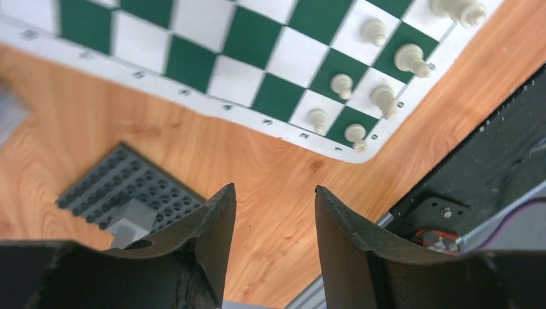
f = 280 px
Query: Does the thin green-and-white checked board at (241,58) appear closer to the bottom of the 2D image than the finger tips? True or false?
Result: False
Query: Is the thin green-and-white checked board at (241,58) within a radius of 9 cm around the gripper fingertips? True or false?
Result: False
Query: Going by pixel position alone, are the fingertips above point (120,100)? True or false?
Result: False
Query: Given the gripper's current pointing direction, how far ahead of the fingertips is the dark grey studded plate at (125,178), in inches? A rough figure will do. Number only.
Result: 3
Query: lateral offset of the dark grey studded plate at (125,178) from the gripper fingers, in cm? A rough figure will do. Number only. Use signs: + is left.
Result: 15
